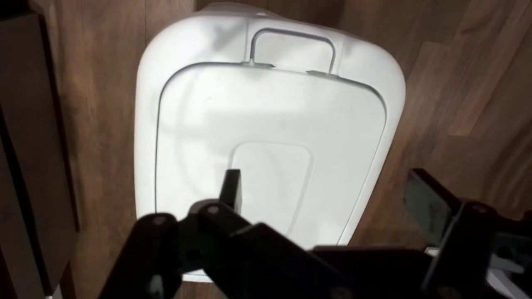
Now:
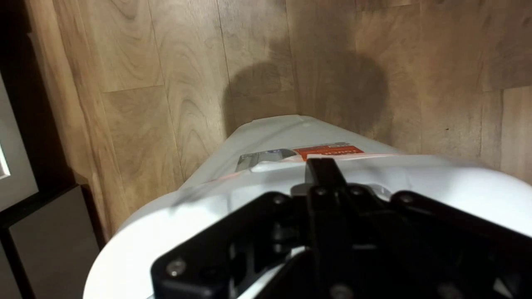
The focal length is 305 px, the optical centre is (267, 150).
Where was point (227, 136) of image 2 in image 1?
[197, 8]
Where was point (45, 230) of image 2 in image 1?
[8, 44]
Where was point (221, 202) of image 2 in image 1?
[243, 24]
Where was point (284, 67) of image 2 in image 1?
out of view
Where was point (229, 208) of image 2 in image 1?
[247, 27]
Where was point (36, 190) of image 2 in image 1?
out of view
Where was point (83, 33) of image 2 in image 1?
out of view
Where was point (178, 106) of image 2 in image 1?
out of view
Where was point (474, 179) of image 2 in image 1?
[374, 51]
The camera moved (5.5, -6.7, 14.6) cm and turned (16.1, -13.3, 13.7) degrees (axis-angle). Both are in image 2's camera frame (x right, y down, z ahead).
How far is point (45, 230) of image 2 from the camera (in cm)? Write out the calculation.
Match in image 1: (8, 44)
Lens distortion: small
Corrected for the turn = (8, 44) rotated by (-16.1, 13.3, -13.7) degrees = (111, 187)
Shift in x = 111 − 45 = 66 px
Pixels from centre = 111 − 267 = -156 px
Depth = (focal length × move right − pixels from centre × move ahead) / shift = (305 × 5.5 − (-156) × 14.6) / 66 = (1677.5 − (-2277.6)) / 66 = 3955.1 / 66 = 59.9 cm
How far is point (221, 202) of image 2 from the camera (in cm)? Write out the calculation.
Match in image 1: (243, 24)
Lens distortion: small
Corrected for the turn = (243, 24) rotated by (-16.1, 13.3, -13.7) degrees = (296, 116)
Shift in y = 116 − 202 = -86 px
Pixels from centre = 116 − 150 = -34 px
Depth = (focal length × move down − pixels from centre × move ahead) / shift = (305 × (-6.7) − (-34) × 14.6) / (-86) = (-2043.5 − (-496.4)) / (-86) = -1547.1 / (-86) = 18.0 cm
